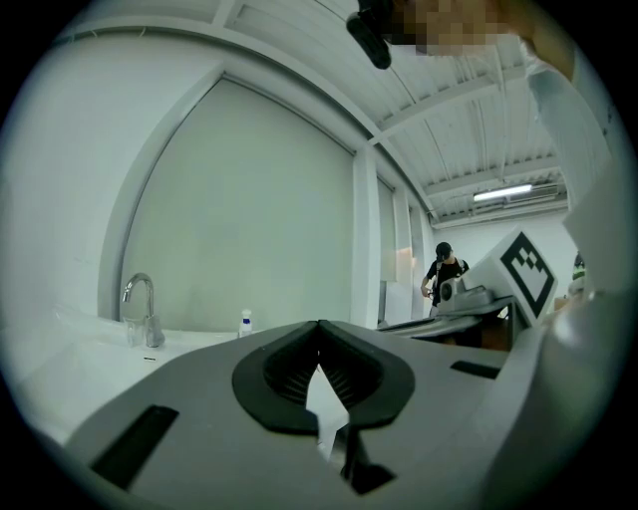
Q: Out of point (x=358, y=254) and point (x=308, y=183), which one is the farther away?
A: Point (x=358, y=254), it's more distant.
Q: How far is point (x=257, y=140) located from point (x=241, y=294)? Report lengths in millimeters.
A: Roughly 932 mm.
Q: Report the depth value at point (x=345, y=129). Report lengths in millimeters.
A: Close to 1200 mm.
Q: Estimate how far from the lens point (x=188, y=276) is. Report lengths in millimeters.
A: 548 mm, roughly.
